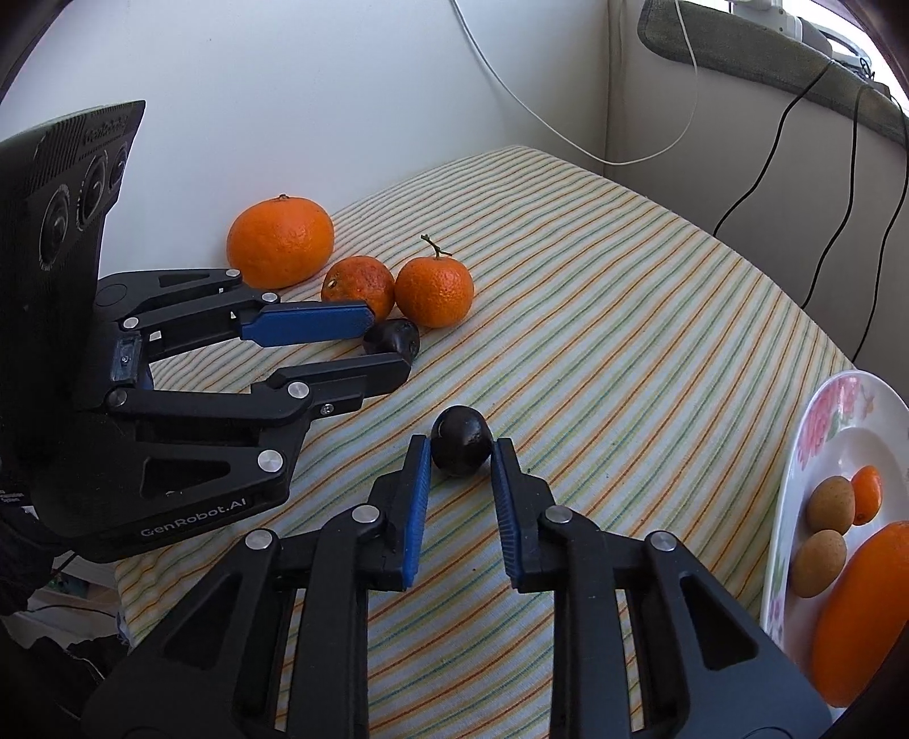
1. pos of the big mandarin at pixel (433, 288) relative to cam, x right, y down, z forward, in centimeters
(-1.0, -3.1, 15.0)
